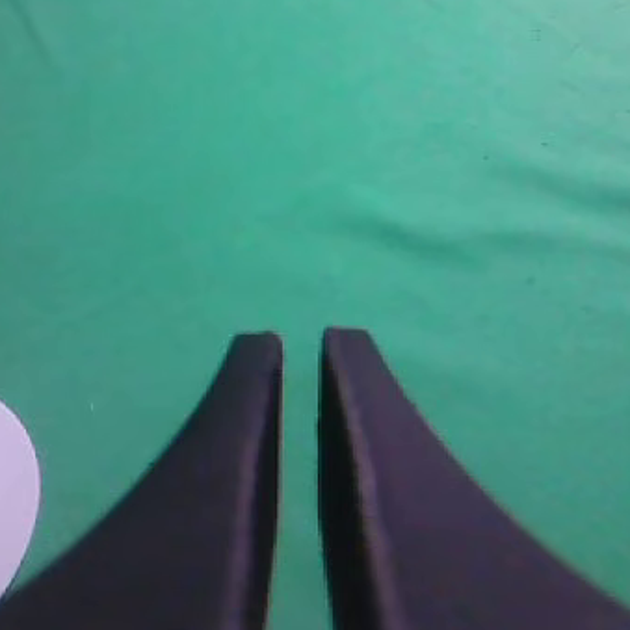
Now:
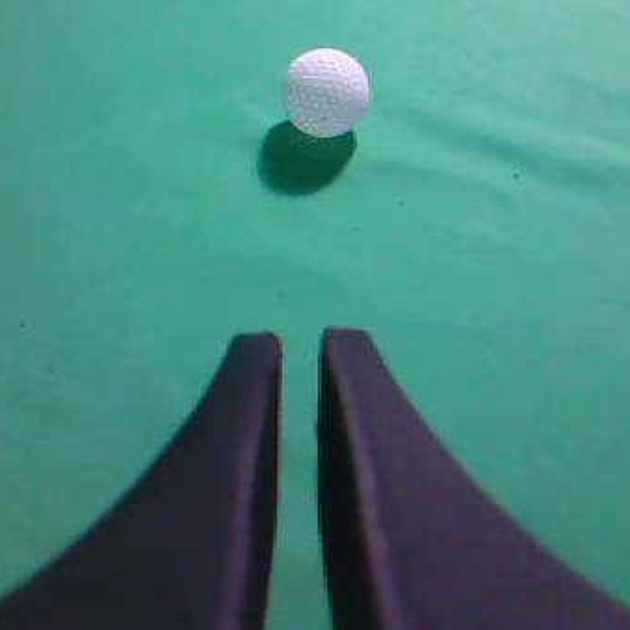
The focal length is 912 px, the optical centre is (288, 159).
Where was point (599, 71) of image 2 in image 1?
out of view
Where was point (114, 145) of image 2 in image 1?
[217, 247]
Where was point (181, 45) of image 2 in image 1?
[270, 124]
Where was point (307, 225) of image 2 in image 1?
[430, 318]
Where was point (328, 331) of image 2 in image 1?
on the gripper
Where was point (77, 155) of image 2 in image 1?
[181, 262]
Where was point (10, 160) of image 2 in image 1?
[115, 276]
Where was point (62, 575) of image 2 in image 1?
on the gripper
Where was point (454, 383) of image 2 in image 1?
[619, 494]
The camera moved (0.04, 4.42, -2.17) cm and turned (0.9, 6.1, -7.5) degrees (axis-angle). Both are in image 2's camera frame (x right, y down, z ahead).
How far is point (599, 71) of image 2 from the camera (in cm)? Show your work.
In image 1: out of view, so can't triangulate
Estimated depth ≈ 44.4 cm
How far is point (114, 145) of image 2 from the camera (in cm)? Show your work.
In image 1: (217, 247)
Lens distortion: small
Corrected for the turn = (217, 247) rotated by (-0.9, -6.1, 7.5) degrees = (106, 246)
Disparity in y = 246 - 145 = 101 px
Pixels from centre = 246 - 159 = 87 px
Depth = (focal length × move down - pixels from centre × move ahead) / disparity = (912 × 4.42 - 87 × (-2.17)) / 101 = (4031.04 - (-188.79)) / 101 = 4219.83 / 101 = 41.8 cm
